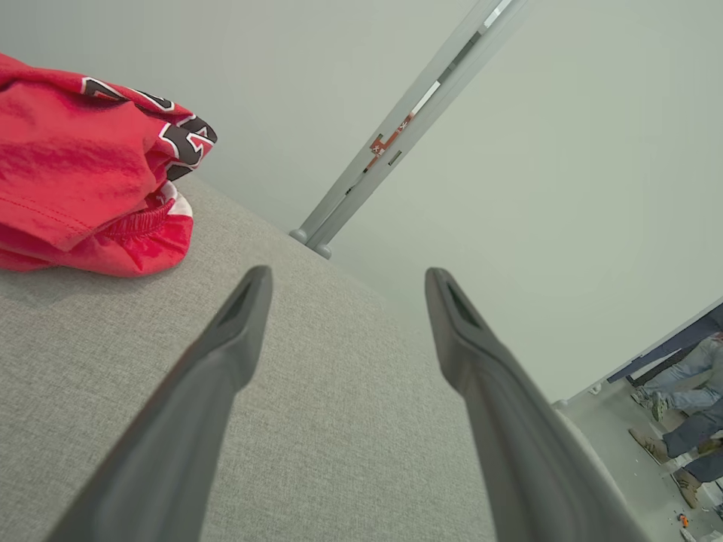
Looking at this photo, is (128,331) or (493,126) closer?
(128,331)

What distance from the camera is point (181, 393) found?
65mm

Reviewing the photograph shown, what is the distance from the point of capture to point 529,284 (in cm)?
93.2

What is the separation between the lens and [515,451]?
2.49 inches

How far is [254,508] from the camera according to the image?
20.5cm

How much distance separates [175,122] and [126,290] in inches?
5.44

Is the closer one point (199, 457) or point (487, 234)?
point (199, 457)

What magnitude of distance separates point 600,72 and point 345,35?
18.59 inches

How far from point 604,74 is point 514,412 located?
83.5 cm

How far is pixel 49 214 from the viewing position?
17.8 centimetres

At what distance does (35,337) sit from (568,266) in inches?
39.00

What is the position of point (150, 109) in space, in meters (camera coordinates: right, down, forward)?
(-0.159, -0.122, 0.261)

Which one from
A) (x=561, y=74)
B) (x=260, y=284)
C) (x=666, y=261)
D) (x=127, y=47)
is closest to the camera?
(x=260, y=284)

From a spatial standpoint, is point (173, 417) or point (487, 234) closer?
point (173, 417)

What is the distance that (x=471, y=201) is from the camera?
2.603 feet

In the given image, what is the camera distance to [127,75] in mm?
596

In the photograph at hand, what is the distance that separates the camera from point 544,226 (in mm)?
844

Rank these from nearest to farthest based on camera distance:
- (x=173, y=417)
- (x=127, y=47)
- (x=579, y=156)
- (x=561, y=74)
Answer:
(x=173, y=417), (x=127, y=47), (x=561, y=74), (x=579, y=156)

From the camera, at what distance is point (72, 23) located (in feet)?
1.78

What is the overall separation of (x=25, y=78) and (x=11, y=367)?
17.2cm

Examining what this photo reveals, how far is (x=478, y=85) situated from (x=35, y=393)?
74.1 cm

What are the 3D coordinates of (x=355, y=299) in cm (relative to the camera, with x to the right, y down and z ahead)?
(-0.8, 3.4, 45.4)

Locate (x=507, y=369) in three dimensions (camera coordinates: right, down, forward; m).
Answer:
(0.029, 0.020, 0.076)
